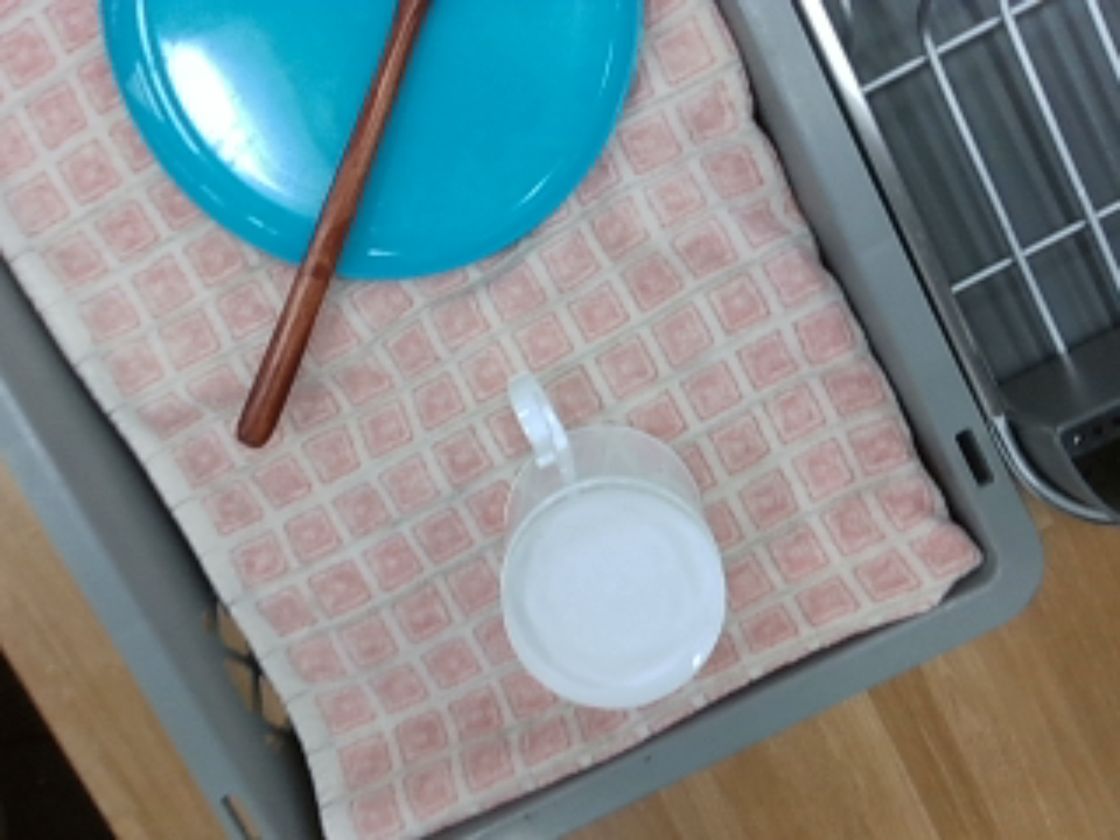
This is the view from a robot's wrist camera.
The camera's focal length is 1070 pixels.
Suppose the mug at (614, 579) stays put and the spoon at (337, 218) is blown toward it. Would the spoon at (337, 218) drift to the right in the photo?
Yes.
Would a line sliding down from the top of the photo reach the mug at (614, 579) before the spoon at (337, 218)?
No.
Which side of the mug at (614, 579), left or right from the camera's view, is nearer to the spoon at (337, 218) for a hand to reach in?
Left.
